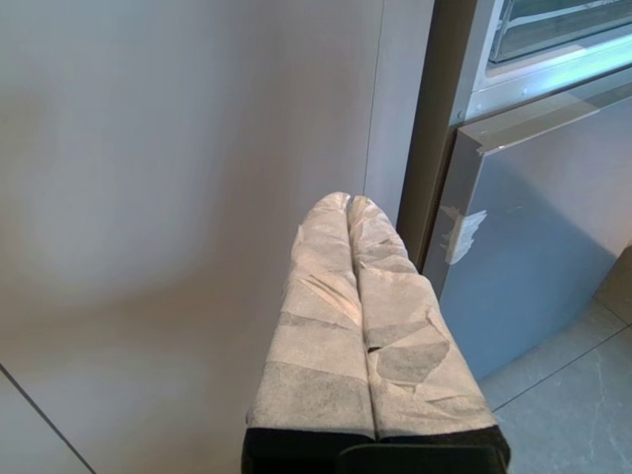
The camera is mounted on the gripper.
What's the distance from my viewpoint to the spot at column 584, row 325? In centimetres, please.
around 136.7 centimetres

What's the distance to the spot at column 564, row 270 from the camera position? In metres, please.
around 0.990 metres

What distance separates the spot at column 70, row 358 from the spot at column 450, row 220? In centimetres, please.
around 51.5 centimetres

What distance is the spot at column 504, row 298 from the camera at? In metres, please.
around 0.919 metres

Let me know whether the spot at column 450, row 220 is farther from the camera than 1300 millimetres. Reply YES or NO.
NO

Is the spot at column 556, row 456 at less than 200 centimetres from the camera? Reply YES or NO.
YES

